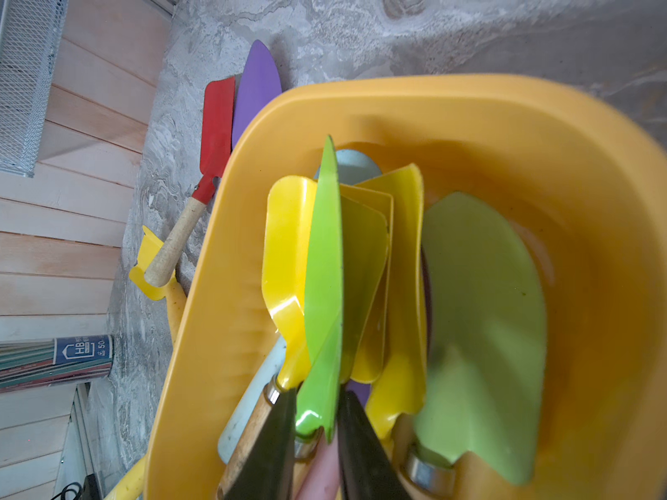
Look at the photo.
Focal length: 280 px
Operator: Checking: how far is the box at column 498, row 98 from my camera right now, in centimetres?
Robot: I'd estimate 7.0 centimetres.
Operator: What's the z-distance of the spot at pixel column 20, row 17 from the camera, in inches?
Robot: Estimated at 12.8 inches.
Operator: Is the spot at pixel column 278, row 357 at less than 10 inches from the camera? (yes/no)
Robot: Yes
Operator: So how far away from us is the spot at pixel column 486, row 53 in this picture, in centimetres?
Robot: 13.5 centimetres from the camera.
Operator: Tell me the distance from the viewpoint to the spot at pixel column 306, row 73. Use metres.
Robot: 0.217 metres or so.
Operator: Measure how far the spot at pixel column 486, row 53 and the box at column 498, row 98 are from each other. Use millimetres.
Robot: It's about 90 millimetres.
